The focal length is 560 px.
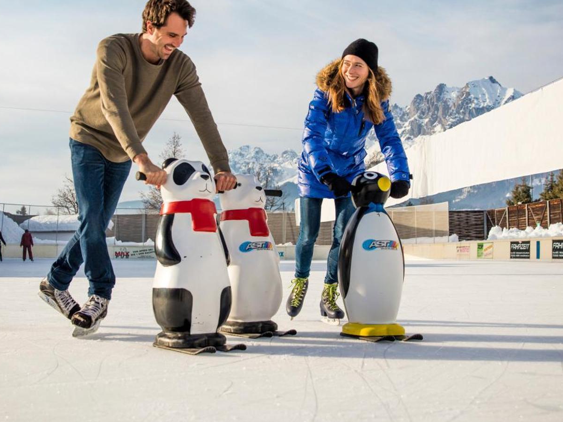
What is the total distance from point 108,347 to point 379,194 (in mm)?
1427

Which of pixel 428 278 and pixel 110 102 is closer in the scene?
pixel 110 102

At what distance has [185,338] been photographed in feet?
7.49

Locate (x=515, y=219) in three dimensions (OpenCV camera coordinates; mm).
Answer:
(11765, 398, 28545)

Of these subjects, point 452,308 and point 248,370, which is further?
point 452,308

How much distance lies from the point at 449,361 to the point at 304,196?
1556 mm

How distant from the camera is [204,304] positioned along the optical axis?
232 cm

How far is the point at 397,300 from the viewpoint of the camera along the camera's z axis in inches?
106

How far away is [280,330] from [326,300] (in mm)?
450

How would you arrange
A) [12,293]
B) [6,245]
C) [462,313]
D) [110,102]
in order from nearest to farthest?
[110,102]
[462,313]
[12,293]
[6,245]

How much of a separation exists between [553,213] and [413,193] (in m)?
18.8

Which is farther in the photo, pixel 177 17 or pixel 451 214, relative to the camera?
pixel 451 214

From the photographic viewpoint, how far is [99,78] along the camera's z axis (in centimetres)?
248

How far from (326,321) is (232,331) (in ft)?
2.41

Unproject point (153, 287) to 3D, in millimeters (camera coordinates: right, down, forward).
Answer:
(-534, 319, 2337)

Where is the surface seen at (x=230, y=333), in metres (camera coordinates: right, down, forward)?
(-0.26, 0.62, 2.89)

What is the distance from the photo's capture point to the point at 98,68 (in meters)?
2.48

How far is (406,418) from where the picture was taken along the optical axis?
133 cm

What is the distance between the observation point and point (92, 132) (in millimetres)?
2692

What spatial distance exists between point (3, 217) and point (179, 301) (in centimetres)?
2967

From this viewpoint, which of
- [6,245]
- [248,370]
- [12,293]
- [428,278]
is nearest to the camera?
[248,370]

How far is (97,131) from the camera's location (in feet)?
8.85

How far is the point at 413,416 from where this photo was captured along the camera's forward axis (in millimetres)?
1347
